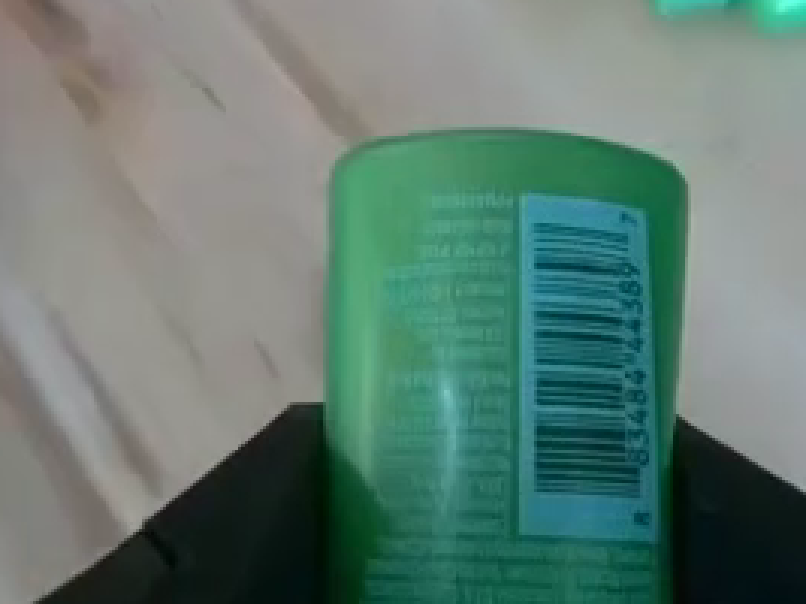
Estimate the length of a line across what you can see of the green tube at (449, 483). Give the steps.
Real span ≈ 3.0 cm
Opposite edges: (330, 483), (671, 483)
Span in pixels = 671 − 330 = 341 px
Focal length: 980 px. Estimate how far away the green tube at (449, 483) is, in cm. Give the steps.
Depth = focal length × real span / span in pixels = 980 × 3.0 / 341 = 8.6 cm
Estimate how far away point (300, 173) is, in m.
0.22
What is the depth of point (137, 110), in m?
0.24
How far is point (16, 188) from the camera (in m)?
0.24
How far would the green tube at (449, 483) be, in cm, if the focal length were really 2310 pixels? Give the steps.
Depth = focal length × real span / span in pixels = 2310 × 3.0 / 341 = 20.3 cm
